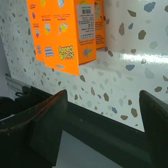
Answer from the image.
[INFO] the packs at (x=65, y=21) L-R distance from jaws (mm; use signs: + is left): 56
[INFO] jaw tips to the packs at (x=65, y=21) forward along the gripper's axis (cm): 13.1
